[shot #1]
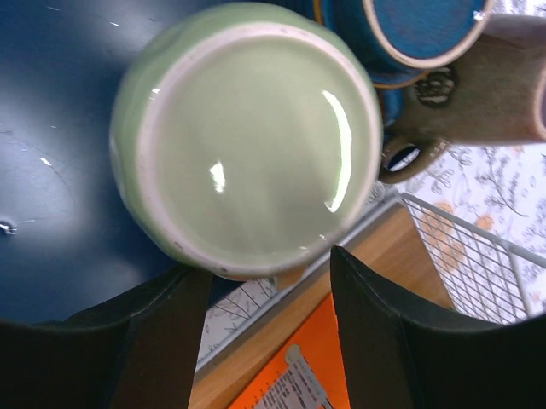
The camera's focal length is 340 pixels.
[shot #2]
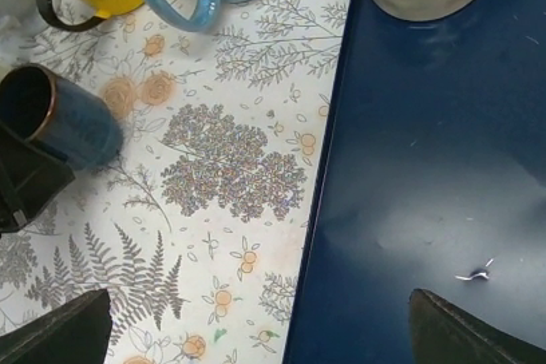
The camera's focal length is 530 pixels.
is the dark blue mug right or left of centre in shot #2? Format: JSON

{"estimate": "left"}

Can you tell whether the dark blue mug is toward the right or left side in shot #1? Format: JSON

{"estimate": "right"}

